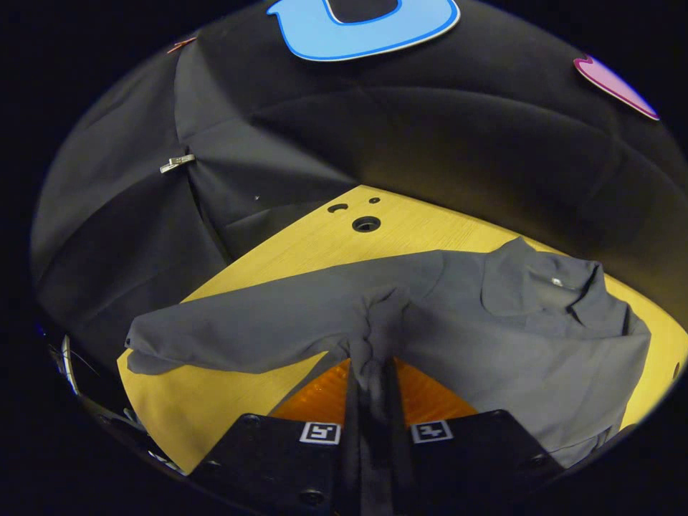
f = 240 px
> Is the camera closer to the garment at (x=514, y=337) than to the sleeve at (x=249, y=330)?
yes
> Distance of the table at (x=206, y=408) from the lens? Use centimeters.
roughly 19.1 cm
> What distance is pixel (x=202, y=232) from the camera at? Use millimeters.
roughly 694 mm
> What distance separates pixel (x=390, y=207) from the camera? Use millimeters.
roughly 462 mm
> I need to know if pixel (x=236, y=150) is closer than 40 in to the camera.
yes
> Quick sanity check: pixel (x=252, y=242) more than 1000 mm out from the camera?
no
